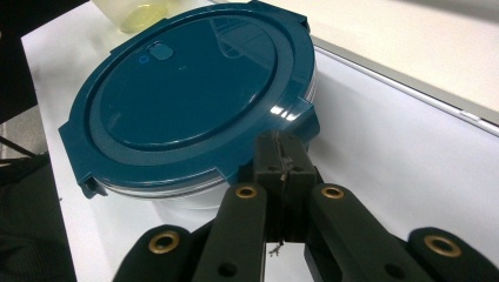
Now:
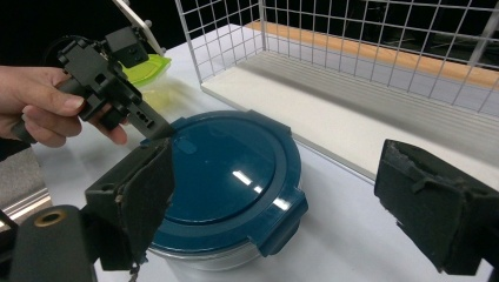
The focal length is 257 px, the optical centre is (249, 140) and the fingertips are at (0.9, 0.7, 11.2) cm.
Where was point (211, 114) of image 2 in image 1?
[201, 10]
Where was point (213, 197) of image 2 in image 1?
[184, 112]
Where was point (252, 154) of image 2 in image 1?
[246, 55]
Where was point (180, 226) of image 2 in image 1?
[139, 152]
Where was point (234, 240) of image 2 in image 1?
[203, 169]
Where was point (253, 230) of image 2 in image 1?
[229, 157]
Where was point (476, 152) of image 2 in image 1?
out of view
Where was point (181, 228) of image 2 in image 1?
[141, 155]
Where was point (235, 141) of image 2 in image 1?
[227, 41]
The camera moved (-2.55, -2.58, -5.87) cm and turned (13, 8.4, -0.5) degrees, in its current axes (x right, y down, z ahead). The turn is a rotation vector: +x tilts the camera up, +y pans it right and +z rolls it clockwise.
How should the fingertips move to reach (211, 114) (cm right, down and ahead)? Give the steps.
Match in image 1: (201, 10)
Lens distortion: small
Corrected for the turn = (201, 10) rotated by (-13, -8.4, 0.5) degrees = (167, 73)
Shift in x = 167 - 211 = -44 px
Pixels from centre = 167 - 249 = -82 px
Depth = (focal length * move right - pixels from centre * move ahead) / shift = (257 * (-2.55) - (-82) * (-5.87)) / (-44) = (-655.35 - 481.34) / (-44) = -1136.69 / (-44) = 25.8 cm
Right of the camera = (x - centre x) * depth / focal length = (211 - 249) * 25.8 / 257 = -3.8 cm
Down from the camera = (y - centre y) * depth / focal length = (114 - 140) * 25.8 / 257 = -2.6 cm
From the fingertips = (right, down, depth) - fingertips = (-3.8, -2.6, 25.8) - (0.9, 0.7, 11.2) = (-4.7, -3.3, 14.6) cm
If I closed now, would that point be between the fingertips? no
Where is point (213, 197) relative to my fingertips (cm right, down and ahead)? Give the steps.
Match in image 1: (184, 112)
Lens distortion: small
Corrected for the turn = (184, 112) rotated by (-13, -8.4, 0.5) degrees = (142, 170)
Shift in x = 142 - 213 = -71 px
Pixels from centre = 142 - 249 = -107 px
Depth = (focal length * move right - pixels from centre * move ahead) / shift = (257 * (-2.55) - (-107) * (-5.87)) / (-71) = (-655.35 - 628.09) / (-71) = -1283.44 / (-71) = 18.1 cm
Right of the camera = (x - centre x) * depth / focal length = (213 - 249) * 18.1 / 257 = -2.5 cm
Down from the camera = (y - centre y) * depth / focal length = (197 - 140) * 18.1 / 257 = 4.0 cm
From the fingertips = (right, down, depth) - fingertips = (-2.5, 4.0, 18.1) - (0.9, 0.7, 11.2) = (-3.4, 3.3, 6.9) cm
If I closed now, would that point be between the fingertips? no
